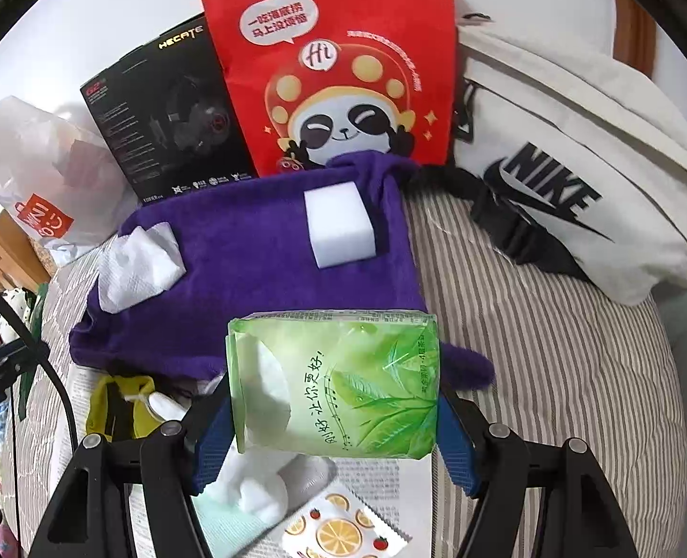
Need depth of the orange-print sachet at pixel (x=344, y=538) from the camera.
Approximately 12.6 centimetres.
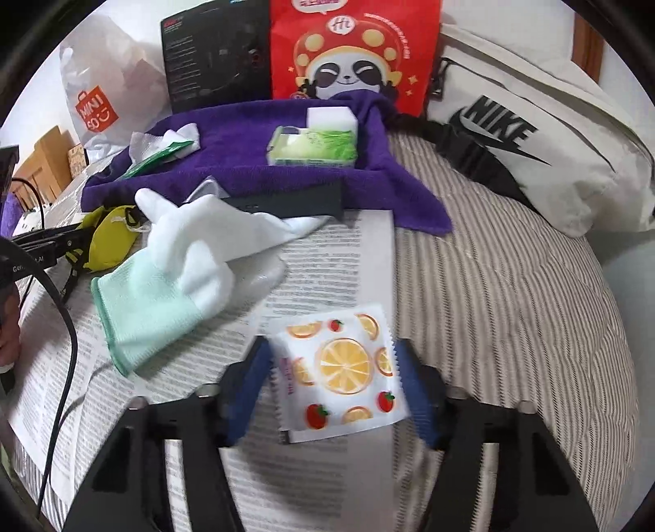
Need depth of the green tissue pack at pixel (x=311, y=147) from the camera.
Approximately 18.9 centimetres.
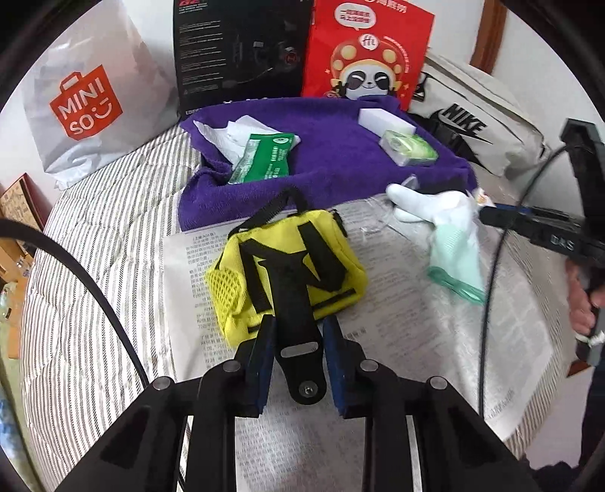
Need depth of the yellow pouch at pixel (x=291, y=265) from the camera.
Approximately 13.3 centimetres.
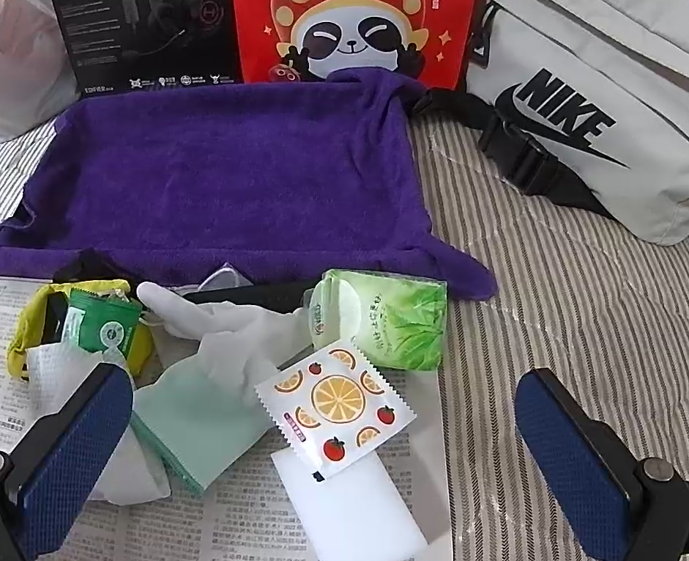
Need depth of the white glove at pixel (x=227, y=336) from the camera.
Approximately 23.8 centimetres.
